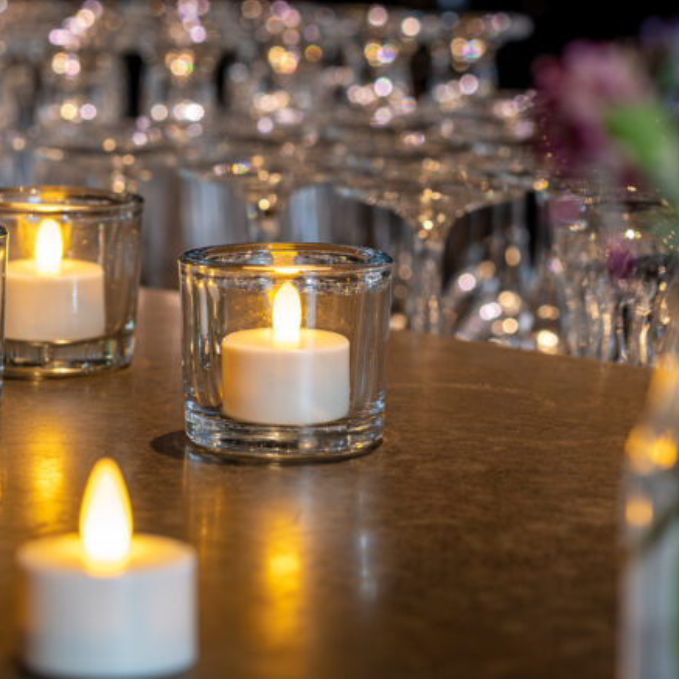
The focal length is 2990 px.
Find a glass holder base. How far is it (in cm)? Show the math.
Pixel: (285, 437)
Endpoints: (187, 432), (381, 438)
Size in the image = √((381 - 187)² + (438 - 432)²) = 194 px
Real size ≈ 5.9 cm
Distance from the camera = focal length · real size / size in the image = 2990 · 5.9 / 194 = 90.9 cm
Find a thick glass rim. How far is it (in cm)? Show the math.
Pixel: (266, 250)
Endpoints: (179, 258), (393, 261)
Size in the image = √((393 - 179)² + (261 - 258)²) = 214 px
Real size ≈ 6.6 cm
Distance from the camera = focal length · real size / size in the image = 2990 · 6.6 / 214 = 92.2 cm
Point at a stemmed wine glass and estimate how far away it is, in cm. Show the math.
Pixel: (424, 213)
Endpoints: (417, 156), (440, 333)
Size in the image = √((440 - 417)² + (333 - 156)²) = 178 px
Real size ≈ 7.4 cm
Distance from the camera = focal length · real size / size in the image = 2990 · 7.4 / 178 = 124.3 cm
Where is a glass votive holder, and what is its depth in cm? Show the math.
Pixel: (285, 348)
Endpoints: (280, 243), (291, 459)
Size in the image = √((291 - 280)² + (459 - 243)²) = 216 px
Real size ≈ 6.5 cm
Distance from the camera = focal length · real size / size in the image = 2990 · 6.5 / 216 = 90.0 cm
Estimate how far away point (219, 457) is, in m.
0.900
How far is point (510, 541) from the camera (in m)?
0.814
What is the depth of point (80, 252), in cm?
104.4
